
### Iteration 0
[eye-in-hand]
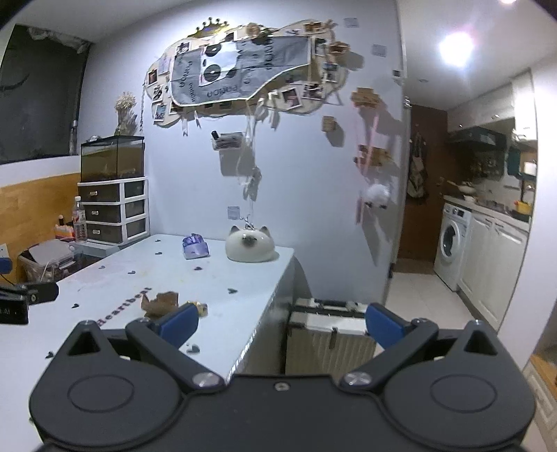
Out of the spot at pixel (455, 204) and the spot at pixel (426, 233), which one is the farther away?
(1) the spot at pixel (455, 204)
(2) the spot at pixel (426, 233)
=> (2) the spot at pixel (426, 233)

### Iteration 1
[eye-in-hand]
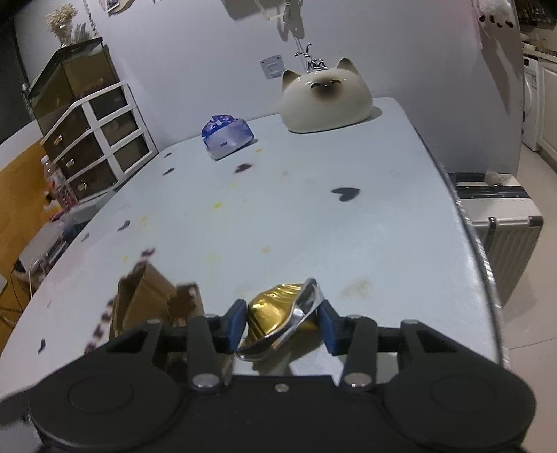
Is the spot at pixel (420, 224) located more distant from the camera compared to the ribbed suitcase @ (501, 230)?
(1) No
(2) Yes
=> (1) No
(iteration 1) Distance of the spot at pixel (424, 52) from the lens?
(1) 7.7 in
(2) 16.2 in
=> (2) 16.2 in
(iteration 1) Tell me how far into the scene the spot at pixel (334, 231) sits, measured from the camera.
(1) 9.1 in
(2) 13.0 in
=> (1) 9.1 in
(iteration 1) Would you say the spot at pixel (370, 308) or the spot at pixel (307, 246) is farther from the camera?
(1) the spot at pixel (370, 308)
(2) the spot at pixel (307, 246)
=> (2) the spot at pixel (307, 246)
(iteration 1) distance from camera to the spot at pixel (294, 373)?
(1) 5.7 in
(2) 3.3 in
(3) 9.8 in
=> (1) 5.7 in
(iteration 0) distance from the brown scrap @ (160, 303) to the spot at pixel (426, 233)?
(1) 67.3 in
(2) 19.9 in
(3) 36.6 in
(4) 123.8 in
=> (4) 123.8 in
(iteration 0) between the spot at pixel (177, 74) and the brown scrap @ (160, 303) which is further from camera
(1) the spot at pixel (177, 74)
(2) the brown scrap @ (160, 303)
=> (1) the spot at pixel (177, 74)
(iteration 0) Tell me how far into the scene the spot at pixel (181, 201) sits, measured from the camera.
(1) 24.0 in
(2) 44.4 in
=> (2) 44.4 in
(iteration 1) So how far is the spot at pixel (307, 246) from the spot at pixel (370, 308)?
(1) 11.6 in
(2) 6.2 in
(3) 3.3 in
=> (3) 3.3 in
